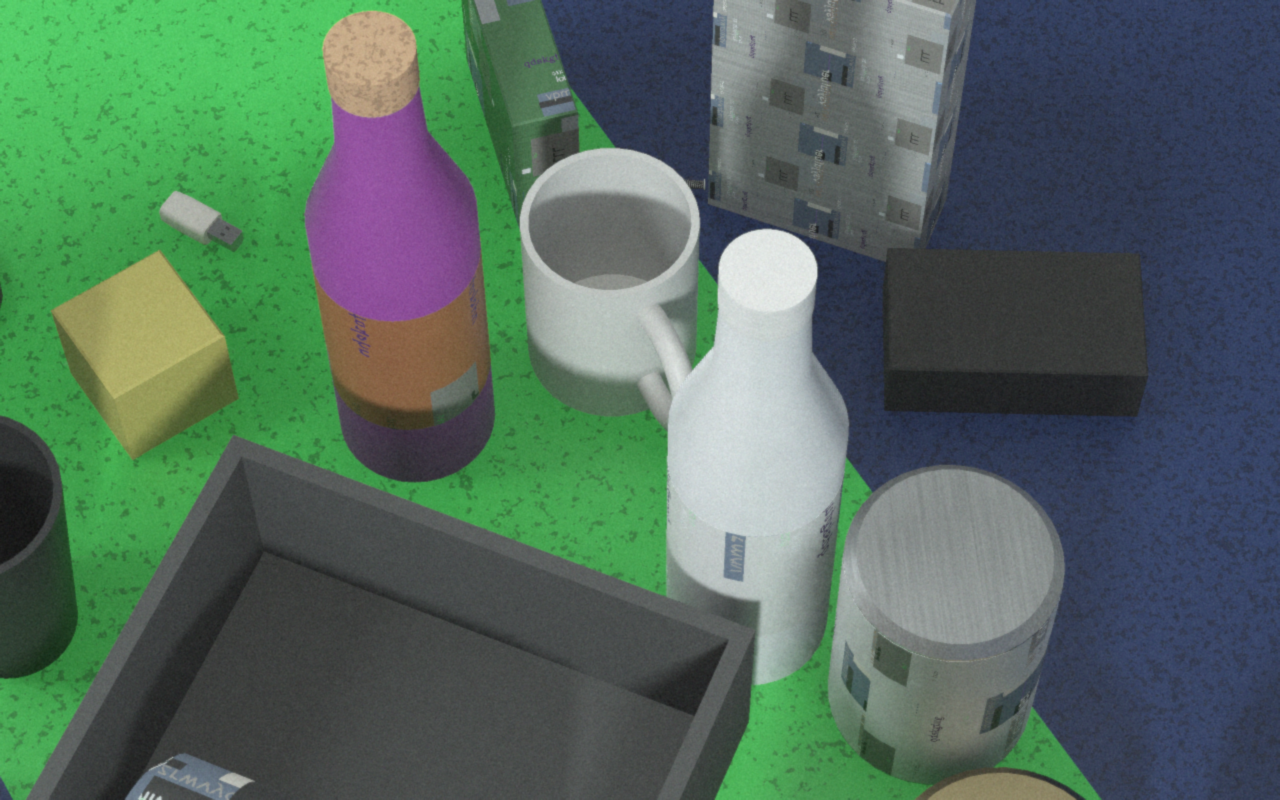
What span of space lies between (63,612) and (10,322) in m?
0.150

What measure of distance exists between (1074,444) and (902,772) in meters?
0.160

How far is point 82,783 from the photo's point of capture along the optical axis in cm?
101.6

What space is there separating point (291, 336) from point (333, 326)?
0.114 m

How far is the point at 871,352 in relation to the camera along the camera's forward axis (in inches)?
45.95

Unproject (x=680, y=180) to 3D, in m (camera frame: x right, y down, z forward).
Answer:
(0.015, -0.081, 1.105)

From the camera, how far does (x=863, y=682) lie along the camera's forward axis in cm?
102.6

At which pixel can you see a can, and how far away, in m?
(942, 621), 0.983 m

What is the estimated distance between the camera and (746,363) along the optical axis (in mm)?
931

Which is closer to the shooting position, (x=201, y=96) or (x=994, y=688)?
(x=994, y=688)

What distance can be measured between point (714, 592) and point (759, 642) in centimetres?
3.7

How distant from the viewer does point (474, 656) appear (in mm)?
1096

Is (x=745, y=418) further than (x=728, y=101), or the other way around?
(x=728, y=101)

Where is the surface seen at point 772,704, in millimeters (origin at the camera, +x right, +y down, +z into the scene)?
(48, 111, 1089)

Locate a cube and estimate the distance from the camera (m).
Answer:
(146,354), 1.111 m

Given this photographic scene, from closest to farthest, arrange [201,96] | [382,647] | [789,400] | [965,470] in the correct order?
[789,400], [965,470], [382,647], [201,96]

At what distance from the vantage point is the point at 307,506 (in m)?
1.069

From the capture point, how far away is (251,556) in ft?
3.629

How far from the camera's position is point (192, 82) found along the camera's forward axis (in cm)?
123.5
